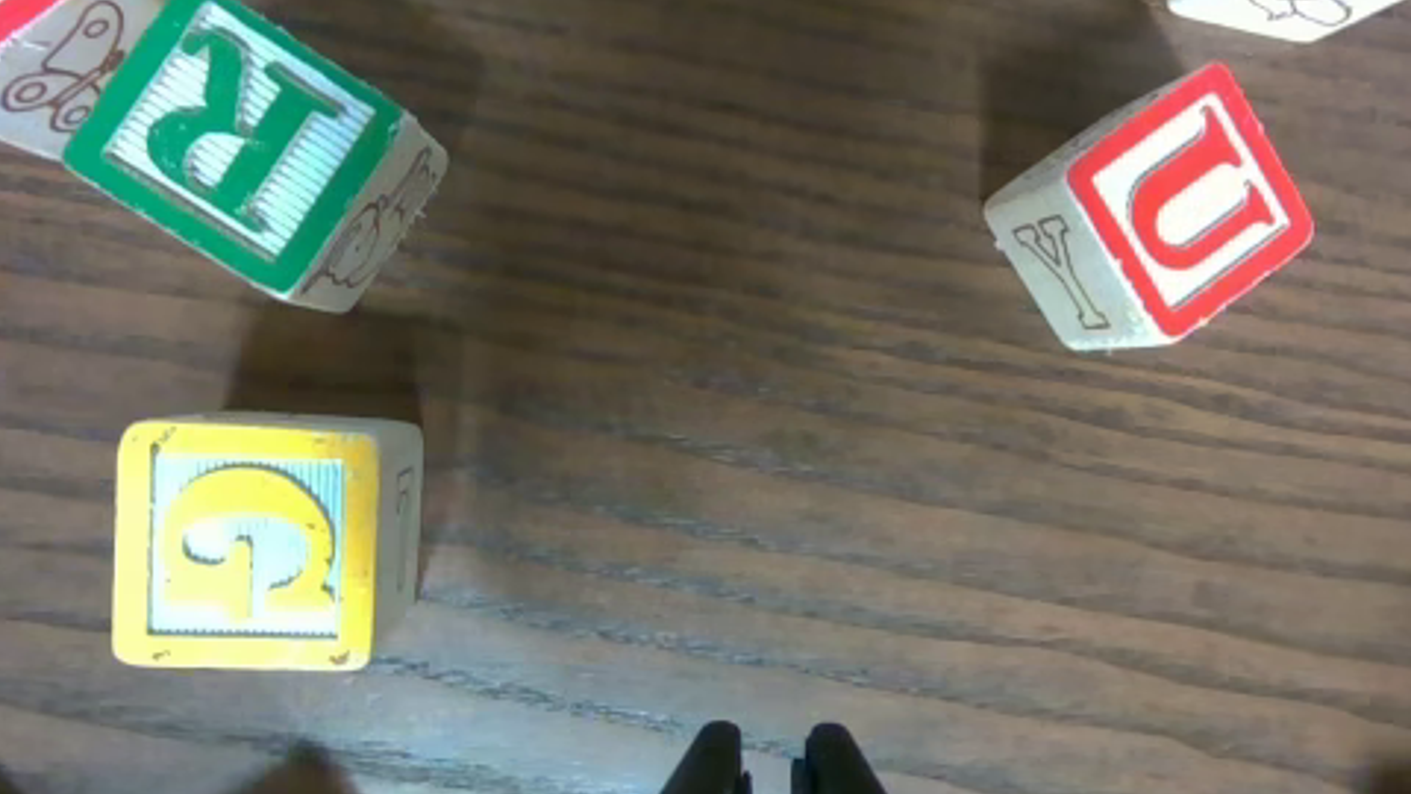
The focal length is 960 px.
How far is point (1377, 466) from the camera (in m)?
0.176
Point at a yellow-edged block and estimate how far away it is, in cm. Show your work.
Pixel: (266, 498)
Endpoints: (264, 669), (272, 416)
Apparent size = √((272 - 264)² + (669 - 416)²) = 253 px
Real size ≈ 3.2 cm
Depth = focal length · real size / apparent size = 960 · 3.2 / 253 = 12.1 cm
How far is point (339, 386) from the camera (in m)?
0.146
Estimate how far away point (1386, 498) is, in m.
0.177
